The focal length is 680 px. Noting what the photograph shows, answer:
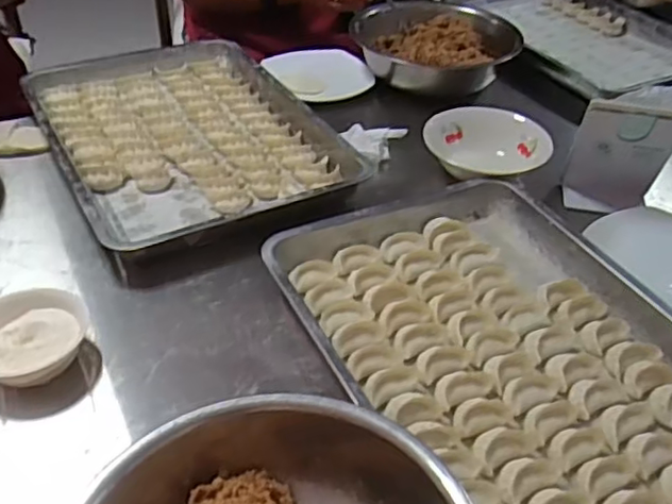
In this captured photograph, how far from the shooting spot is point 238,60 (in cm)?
110.8

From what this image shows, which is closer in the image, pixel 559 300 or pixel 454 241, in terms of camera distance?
pixel 559 300

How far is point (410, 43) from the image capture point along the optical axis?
1.135m

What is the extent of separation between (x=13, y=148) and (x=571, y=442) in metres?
0.794

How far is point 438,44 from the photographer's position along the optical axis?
1.102 m

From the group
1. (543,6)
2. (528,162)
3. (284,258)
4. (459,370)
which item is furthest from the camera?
(543,6)

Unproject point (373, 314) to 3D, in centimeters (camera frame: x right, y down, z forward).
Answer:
(3.9, 6.4, 69.4)

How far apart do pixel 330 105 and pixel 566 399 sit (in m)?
0.653

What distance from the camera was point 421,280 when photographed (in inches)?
28.91

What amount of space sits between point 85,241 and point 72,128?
0.239m

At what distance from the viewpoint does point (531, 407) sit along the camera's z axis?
61.0 centimetres

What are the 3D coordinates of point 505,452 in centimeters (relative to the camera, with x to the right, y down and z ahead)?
(14.4, 17.0, 56.9)

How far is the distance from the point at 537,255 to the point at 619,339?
0.148 m

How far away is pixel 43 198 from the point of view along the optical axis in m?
0.859

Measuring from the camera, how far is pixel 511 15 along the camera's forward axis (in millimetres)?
1341

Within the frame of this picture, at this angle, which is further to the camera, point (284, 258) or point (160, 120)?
point (160, 120)

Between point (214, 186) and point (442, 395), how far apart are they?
16.37 inches

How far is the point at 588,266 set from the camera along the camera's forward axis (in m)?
0.745

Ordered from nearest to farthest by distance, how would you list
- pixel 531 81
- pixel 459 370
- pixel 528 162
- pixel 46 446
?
1. pixel 46 446
2. pixel 459 370
3. pixel 528 162
4. pixel 531 81

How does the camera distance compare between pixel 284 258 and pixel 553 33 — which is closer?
pixel 284 258

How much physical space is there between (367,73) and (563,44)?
1.364 feet

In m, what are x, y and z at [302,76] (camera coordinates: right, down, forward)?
(-0.054, -0.287, 1.112)

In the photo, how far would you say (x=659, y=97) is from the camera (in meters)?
0.992
